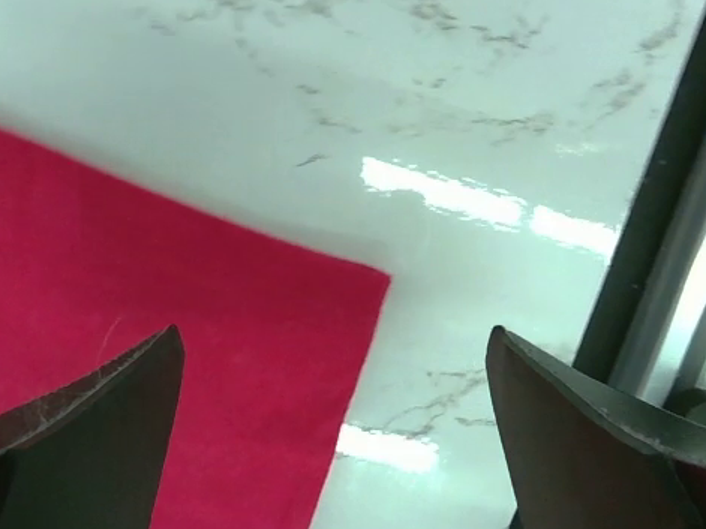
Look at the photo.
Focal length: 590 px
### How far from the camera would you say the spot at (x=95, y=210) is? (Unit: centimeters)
18.1 centimeters

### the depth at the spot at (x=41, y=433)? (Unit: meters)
0.084 meters

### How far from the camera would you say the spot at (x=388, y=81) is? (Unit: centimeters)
18.1 centimeters

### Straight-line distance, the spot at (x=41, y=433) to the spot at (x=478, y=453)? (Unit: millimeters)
155 millimeters

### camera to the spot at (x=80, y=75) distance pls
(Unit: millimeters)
174 millimeters

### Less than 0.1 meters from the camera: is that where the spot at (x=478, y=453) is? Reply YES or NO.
NO

